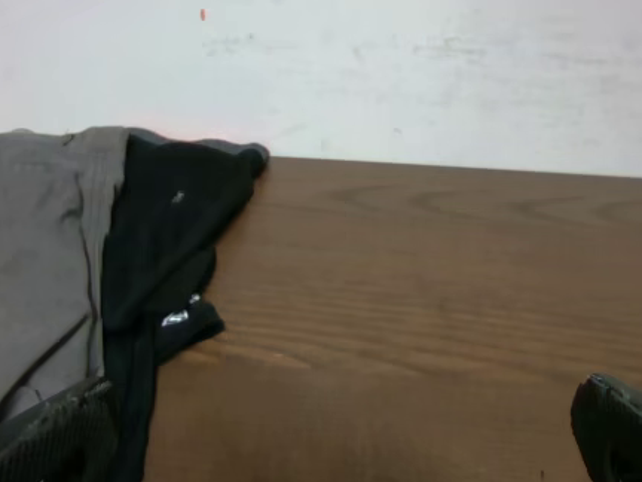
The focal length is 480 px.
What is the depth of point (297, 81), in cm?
56.8
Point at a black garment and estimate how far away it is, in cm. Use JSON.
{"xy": [187, 179], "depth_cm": 49.0}
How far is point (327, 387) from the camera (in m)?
0.307
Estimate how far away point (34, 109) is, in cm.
59.7
